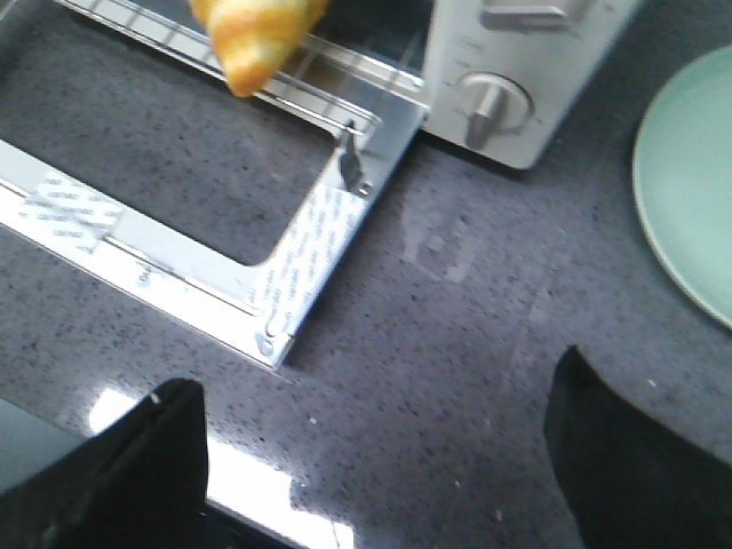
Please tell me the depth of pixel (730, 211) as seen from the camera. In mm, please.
Around 329mm
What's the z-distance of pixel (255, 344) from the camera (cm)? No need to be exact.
Around 27cm
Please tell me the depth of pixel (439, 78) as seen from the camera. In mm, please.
Around 270mm
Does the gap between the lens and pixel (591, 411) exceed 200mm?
No
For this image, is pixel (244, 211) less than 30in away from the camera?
Yes
